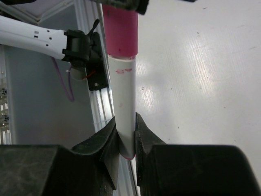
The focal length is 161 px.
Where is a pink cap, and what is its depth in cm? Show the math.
Position in the image: (121, 30)
Edge pixels: (120, 9), (120, 56)
Size in pixels = 56 - 9 = 47 px
Physical size ≈ 1.8 cm
Distance from the camera = focal length × physical size / size in pixels = 161 × 1.8 / 47 = 6.2 cm
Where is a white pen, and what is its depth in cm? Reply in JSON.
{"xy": [124, 102], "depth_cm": 8.7}
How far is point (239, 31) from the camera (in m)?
0.41
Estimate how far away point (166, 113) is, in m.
0.45
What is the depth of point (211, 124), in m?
0.41
